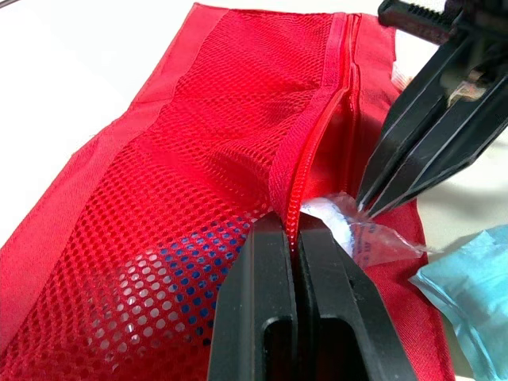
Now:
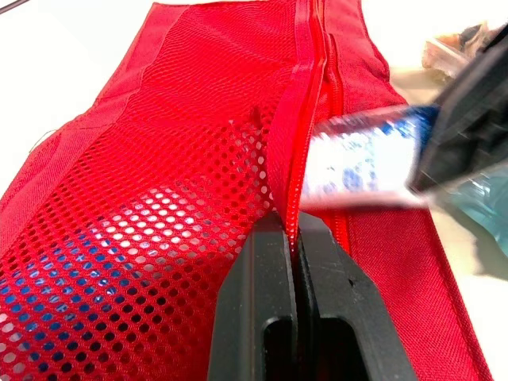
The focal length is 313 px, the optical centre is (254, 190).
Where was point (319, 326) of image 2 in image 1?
on the gripper
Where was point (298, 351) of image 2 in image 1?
on the gripper
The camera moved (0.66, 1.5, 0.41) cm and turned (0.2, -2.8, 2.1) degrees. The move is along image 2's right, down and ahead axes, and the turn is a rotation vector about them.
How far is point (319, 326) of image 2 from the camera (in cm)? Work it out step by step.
In image 1: it moves with the camera, so can't triangulate
Depth by eye ≈ 5.8 cm
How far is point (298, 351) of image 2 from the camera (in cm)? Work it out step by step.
In image 1: it moves with the camera, so can't triangulate
Depth by eye ≈ 6.0 cm
